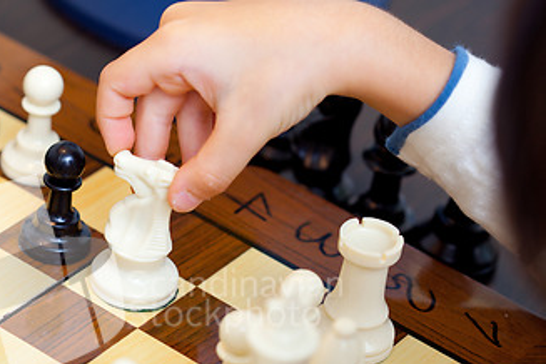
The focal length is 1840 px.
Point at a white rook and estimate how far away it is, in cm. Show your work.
Pixel: (366, 283)
Opposite edges: (366, 217), (366, 363)
Apparent size = 363 - 217 = 146 px
True size ≈ 5.2 cm
Depth = focal length * true size / apparent size = 1840 * 5.2 / 146 = 65.5 cm
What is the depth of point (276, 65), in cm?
65.9
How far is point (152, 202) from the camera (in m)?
0.66
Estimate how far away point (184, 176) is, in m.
0.66
